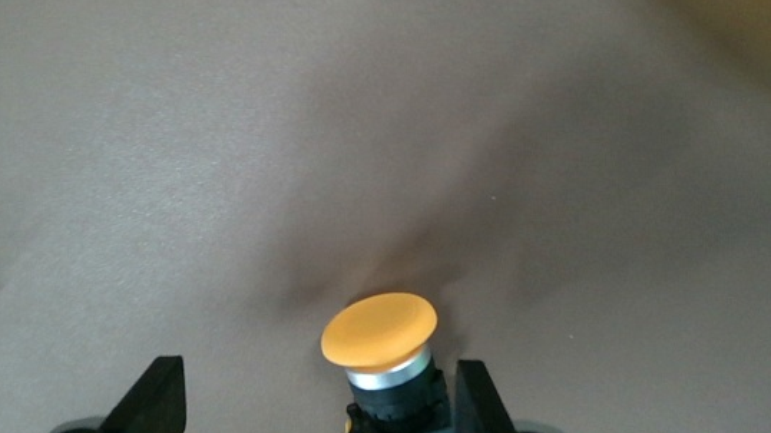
Input: Before I do anything, I need to know how wide the orange-yellow cap seen at column 384, row 329 is.
(1) 2.0 centimetres (2) 3.8 centimetres
Output: 2
Input: Work out how far the orange-yellow cap seen at column 384, row 329 is from the camera's viewpoint.
(1) 8.7 centimetres (2) 4.3 centimetres (3) 17.6 centimetres
Output: 3
